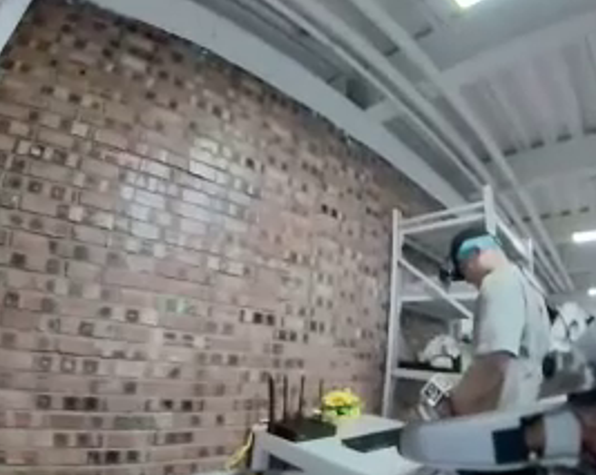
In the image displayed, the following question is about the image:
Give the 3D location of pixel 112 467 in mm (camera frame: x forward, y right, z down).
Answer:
(810, -590, 734)

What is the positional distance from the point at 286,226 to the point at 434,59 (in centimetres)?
135.6

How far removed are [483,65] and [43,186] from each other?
2111mm

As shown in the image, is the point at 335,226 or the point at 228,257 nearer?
the point at 228,257

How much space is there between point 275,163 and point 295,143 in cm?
19.8

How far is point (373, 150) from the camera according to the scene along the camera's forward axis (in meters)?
2.158

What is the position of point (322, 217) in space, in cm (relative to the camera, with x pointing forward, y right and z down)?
(171.5, 12.3, -10.1)

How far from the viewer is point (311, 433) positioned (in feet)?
3.564

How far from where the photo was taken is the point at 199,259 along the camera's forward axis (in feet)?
3.961

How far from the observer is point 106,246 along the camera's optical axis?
3.221 ft

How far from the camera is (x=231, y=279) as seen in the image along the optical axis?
1.281 m

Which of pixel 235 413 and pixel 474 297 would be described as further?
pixel 474 297

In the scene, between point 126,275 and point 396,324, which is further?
point 396,324

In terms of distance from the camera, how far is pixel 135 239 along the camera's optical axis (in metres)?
1.054

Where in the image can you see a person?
[496,344]

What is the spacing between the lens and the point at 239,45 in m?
1.557

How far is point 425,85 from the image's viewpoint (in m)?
1.952

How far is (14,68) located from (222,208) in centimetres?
91.5
